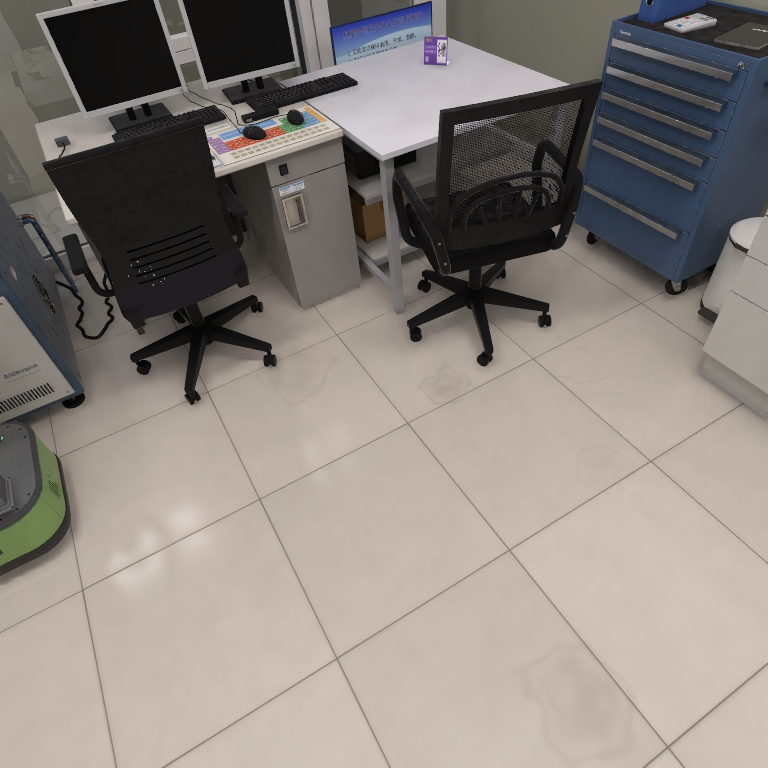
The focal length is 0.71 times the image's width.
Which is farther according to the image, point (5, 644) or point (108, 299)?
point (108, 299)

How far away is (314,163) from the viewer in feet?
7.087

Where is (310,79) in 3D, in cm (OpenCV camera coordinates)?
(-33.4, -138.3, 251.0)

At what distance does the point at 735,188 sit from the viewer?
207.6cm

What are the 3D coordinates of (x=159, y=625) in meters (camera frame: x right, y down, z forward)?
(-0.670, 0.720, 1.649)

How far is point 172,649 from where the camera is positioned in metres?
1.598

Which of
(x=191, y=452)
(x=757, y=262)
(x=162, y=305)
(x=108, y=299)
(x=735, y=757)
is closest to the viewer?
(x=735, y=757)

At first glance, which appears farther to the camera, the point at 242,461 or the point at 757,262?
the point at 242,461

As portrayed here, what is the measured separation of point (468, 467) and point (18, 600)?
4.954ft

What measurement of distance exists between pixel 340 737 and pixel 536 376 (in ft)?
4.627

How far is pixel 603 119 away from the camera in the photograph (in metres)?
2.236

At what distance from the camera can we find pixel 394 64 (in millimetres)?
2549

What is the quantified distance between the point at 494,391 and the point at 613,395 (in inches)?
17.42

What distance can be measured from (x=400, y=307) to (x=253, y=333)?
678 mm

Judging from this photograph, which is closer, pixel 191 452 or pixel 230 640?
pixel 230 640

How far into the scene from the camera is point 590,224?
259.0 centimetres

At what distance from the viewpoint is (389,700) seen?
4.794 feet

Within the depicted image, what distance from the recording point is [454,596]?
64.24 inches

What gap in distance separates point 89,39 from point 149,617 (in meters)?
2.041

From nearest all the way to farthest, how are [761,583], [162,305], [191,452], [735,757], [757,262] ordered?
[735,757], [761,583], [757,262], [162,305], [191,452]

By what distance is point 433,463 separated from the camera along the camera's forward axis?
1.956 meters

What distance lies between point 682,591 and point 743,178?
1521mm

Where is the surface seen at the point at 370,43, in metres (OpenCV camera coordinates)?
(-0.066, -1.653, 2.684)
